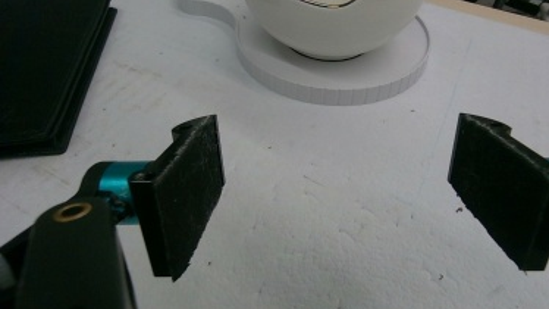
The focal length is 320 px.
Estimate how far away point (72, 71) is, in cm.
22.4
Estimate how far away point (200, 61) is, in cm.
26.2
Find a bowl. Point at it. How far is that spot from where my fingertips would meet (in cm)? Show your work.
Where the fingertips would meet: pixel (336, 169), depth ≈ 11.2 cm
Bowl: pixel (333, 15), depth ≈ 18.8 cm
Ahead = object depth - fingertip depth = 18.8 - 11.2 = 7.6 cm
Right of the fingertips ≈ 0.5 cm
Down from the fingertips ≈ -8.6 cm
Distance = √(ahead² + right² + down²) = √(7.6² + 0.5² + (-8.6)²) = 11.5 cm
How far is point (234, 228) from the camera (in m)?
0.168
